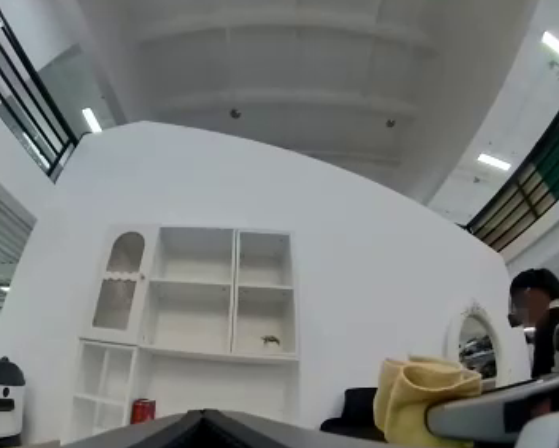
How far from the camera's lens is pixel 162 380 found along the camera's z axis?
90.0cm

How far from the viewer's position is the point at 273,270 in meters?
1.360

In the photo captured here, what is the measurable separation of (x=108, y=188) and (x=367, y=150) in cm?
441.3

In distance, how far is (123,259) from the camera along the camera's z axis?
98.8cm

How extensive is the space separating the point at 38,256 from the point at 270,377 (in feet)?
6.248

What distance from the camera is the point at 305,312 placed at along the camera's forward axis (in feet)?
4.181

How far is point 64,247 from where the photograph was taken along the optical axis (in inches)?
51.63

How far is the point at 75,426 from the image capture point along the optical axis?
1.637 ft

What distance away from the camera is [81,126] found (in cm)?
278.2

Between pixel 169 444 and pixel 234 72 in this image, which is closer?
pixel 169 444

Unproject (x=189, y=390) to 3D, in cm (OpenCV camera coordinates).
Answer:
(-39.1, 78.9, 90.5)

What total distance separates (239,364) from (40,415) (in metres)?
1.221

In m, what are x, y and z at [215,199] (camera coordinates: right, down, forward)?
(-0.446, -0.186, 1.706)

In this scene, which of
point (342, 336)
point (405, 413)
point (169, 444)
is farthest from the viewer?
point (342, 336)

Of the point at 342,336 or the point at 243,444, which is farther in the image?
the point at 342,336

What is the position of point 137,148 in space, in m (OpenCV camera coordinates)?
(-1.317, -0.813, 2.106)

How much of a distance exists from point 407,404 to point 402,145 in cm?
532.0

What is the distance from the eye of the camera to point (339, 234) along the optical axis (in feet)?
5.470

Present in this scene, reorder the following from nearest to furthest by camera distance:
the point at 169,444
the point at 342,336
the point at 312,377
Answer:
the point at 169,444 → the point at 312,377 → the point at 342,336

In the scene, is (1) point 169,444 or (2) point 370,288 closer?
(1) point 169,444

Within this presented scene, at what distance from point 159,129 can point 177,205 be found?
4.154 feet

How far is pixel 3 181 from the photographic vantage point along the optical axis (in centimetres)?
113.9

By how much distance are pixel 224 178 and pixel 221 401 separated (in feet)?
5.024
